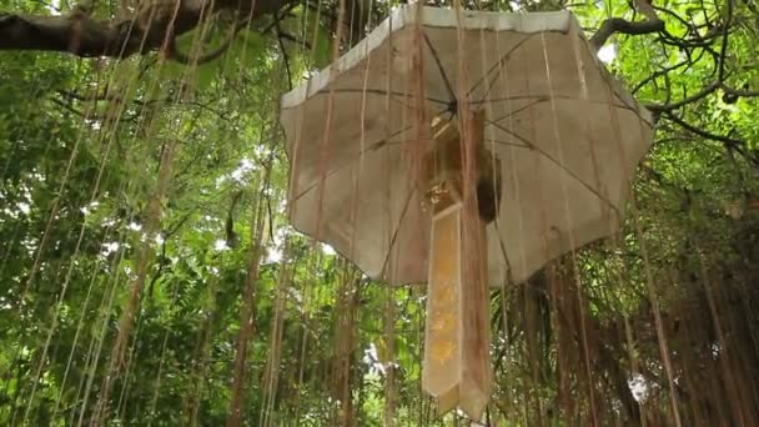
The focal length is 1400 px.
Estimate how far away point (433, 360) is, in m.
3.315
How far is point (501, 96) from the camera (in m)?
3.784
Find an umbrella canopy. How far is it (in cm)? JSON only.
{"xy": [523, 129], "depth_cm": 389.1}
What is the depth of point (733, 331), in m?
4.991
